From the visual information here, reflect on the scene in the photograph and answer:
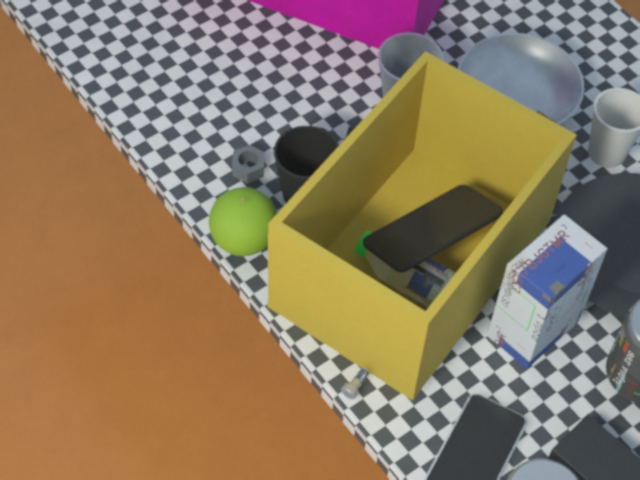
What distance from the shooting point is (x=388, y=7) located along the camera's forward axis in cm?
170.7

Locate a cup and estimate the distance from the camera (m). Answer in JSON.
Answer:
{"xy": [301, 156], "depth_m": 1.628}

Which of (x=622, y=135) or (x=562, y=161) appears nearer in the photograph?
(x=562, y=161)

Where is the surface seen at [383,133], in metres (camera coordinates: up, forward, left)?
(0.122, 1.547, -0.073)

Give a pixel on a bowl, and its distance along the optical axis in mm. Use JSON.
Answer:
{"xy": [527, 73], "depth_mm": 1756}

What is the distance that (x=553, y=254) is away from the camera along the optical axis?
55.96 inches

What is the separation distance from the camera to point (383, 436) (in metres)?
1.47

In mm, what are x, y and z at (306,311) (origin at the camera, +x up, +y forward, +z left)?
(-79, 1500, 15)

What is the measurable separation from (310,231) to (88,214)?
0.97 meters

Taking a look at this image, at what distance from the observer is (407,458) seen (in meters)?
1.46

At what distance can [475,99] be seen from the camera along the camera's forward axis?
5.055ft

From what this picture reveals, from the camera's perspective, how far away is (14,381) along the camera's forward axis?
87.00 inches

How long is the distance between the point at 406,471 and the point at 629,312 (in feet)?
0.96

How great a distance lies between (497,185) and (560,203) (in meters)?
0.08

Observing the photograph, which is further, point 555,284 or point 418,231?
point 418,231

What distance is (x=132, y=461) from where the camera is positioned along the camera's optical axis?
84.23 inches

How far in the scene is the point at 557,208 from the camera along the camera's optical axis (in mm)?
1645

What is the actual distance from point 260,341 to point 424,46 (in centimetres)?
74.1

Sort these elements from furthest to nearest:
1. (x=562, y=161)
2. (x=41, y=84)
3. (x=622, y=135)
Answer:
1. (x=41, y=84)
2. (x=622, y=135)
3. (x=562, y=161)
